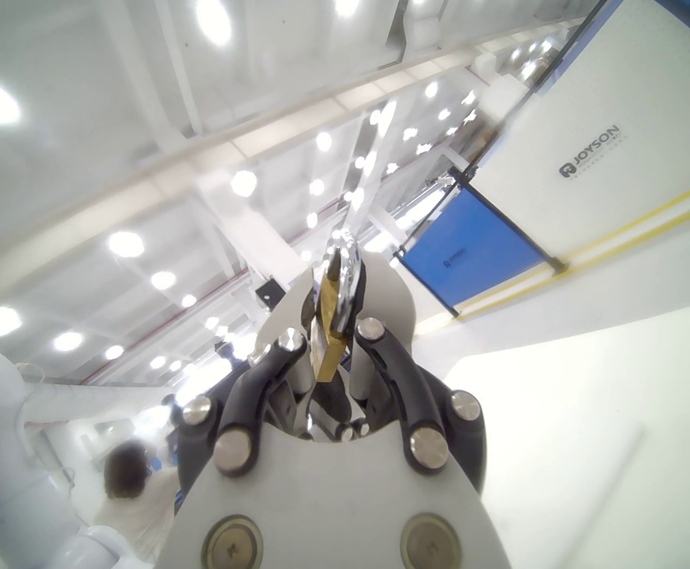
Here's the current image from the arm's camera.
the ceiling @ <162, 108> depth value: 2.264 meters
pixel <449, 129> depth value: 5.248 meters
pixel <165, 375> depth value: 5.517 meters
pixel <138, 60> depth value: 1.890 meters
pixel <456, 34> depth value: 3.810 meters
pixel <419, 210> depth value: 5.541 meters
